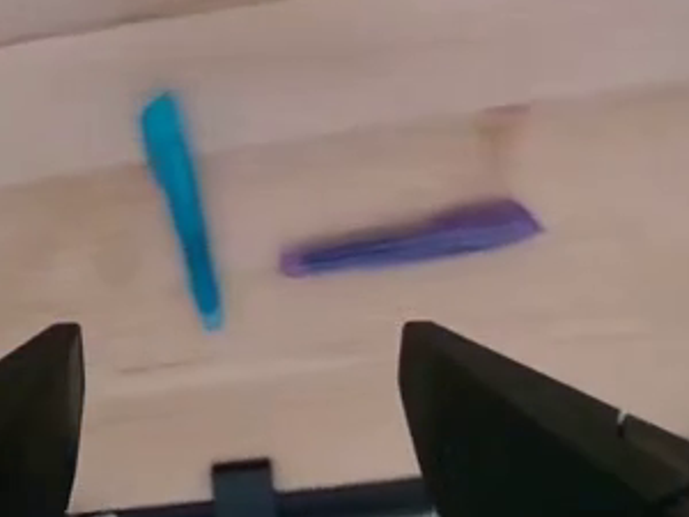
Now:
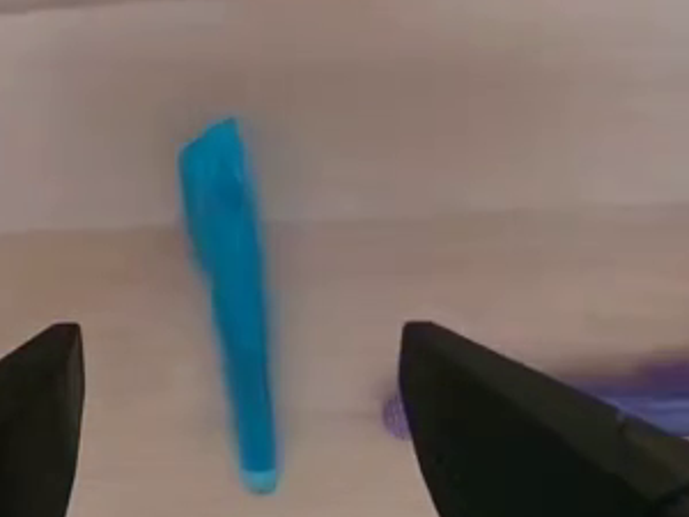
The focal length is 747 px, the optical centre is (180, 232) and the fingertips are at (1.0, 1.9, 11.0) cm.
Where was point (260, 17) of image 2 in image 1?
[179, 31]
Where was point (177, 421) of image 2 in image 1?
[155, 289]
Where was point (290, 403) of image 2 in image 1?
[225, 267]
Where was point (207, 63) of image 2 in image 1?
[151, 61]
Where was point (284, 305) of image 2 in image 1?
[214, 205]
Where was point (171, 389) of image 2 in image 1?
[149, 267]
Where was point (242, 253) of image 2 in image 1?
[184, 177]
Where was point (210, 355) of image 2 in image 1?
[171, 242]
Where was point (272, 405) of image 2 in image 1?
[213, 271]
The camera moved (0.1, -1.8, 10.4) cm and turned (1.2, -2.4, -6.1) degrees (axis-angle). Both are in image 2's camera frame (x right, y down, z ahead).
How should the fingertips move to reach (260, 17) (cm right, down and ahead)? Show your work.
Same point in image 1: (179, 31)
Lens distortion: small, but there's too little parallax to triangulate reliably
Estimated depth ≈ 14.3 cm
Right of the camera = (x − centre x) × depth / focal length = (260 − 180) × 14.3 / 747 = 1.5 cm
Down from the camera = (y − centre y) × depth / focal length = (17 − 232) × 14.3 / 747 = -4.1 cm
Offset = (right, down, depth) − fingertips = (1.5, -4.1, 14.3) − (1.0, 1.9, 11.0) = (0.5, -6.0, 3.3) cm
Is that point where the fingertips would close? no
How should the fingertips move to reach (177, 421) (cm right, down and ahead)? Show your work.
Same point in image 1: (155, 289)
Lens distortion: small
Without the rotation = (155, 289) rotated by (-1.2, 2.4, 6.1) degrees = (179, 303)
Disparity in y = 303 − 421 = -118 px
Pixels from centre = 303 − 232 = 71 px
Depth = (focal length × move down − pixels from centre × move ahead) / disparity = (747 × (-1.8) − 71 × 10.4) / (-118) = (-1344.6 − 738.4) / (-118) = -2083 / (-118) = 17.7 cm
Right of the camera = (x − centre x) × depth / focal length = (177 − 180) × 17.7 / 747 = -0.1 cm
Down from the camera = (y − centre y) × depth / focal length = (421 − 232) × 17.7 / 747 = 4.5 cm
Offset = (right, down, depth) − fingertips = (-0.1, 4.5, 17.7) − (1.0, 1.9, 11.0) = (-1.1, 2.6, 6.7) cm
Is that point where the fingertips would close? no
